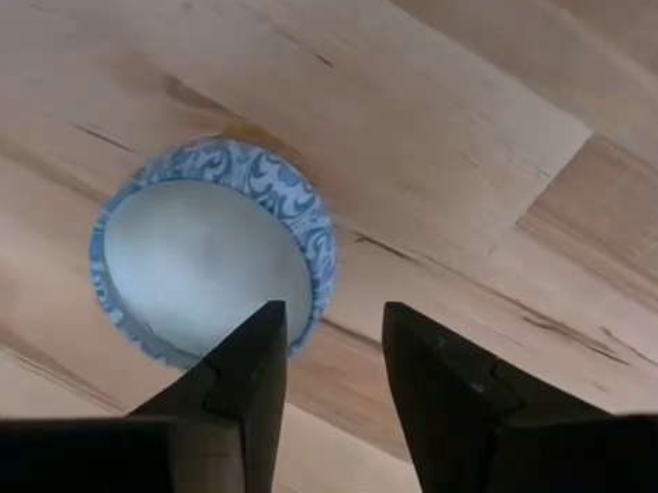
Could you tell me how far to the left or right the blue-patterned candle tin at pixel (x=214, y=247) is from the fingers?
Left: 0.032 m.
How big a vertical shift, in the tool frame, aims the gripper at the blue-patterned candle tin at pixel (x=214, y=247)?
Up: 0.014 m.
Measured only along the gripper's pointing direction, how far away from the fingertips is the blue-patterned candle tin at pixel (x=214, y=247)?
0.012 m.
